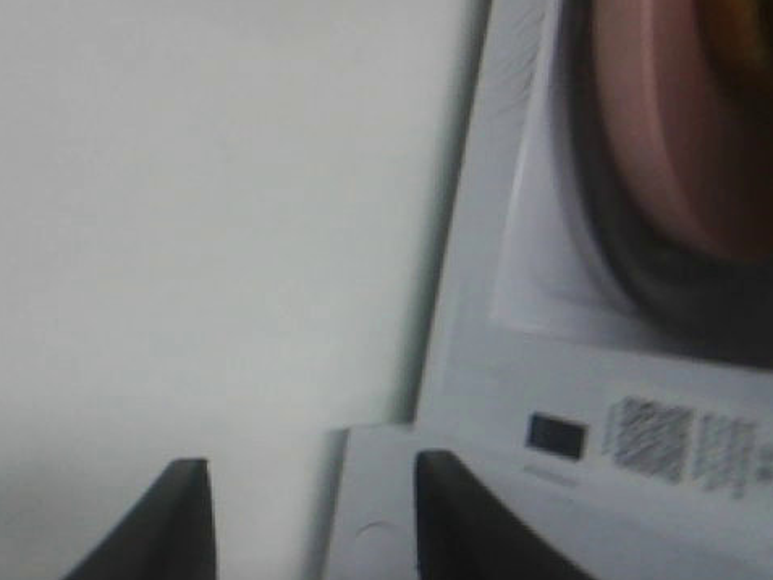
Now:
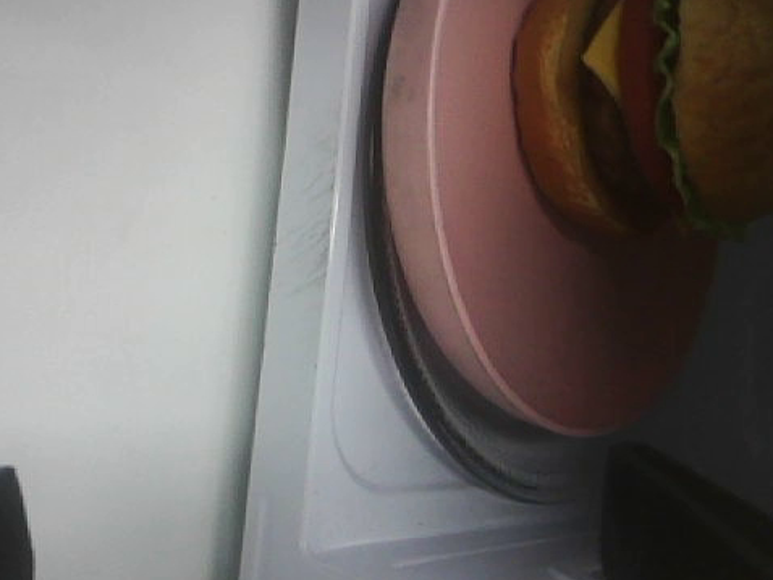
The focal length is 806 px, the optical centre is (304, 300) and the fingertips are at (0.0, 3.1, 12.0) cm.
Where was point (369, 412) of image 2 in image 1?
[548, 237]
